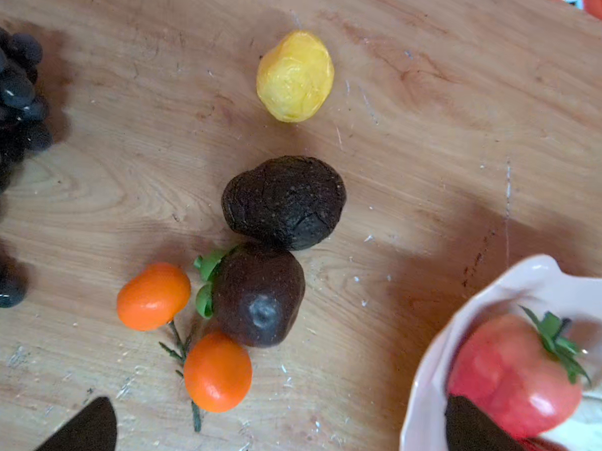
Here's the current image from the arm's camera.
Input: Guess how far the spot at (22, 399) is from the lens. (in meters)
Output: Around 0.196 meters
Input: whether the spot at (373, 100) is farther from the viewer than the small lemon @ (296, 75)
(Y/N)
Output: Y
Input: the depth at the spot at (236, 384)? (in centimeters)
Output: Around 19.9 centimeters
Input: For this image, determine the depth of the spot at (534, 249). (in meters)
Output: Around 0.310 meters
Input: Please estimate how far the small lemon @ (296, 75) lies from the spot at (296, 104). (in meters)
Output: Around 0.019 meters
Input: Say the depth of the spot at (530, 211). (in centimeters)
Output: Around 31.5 centimeters
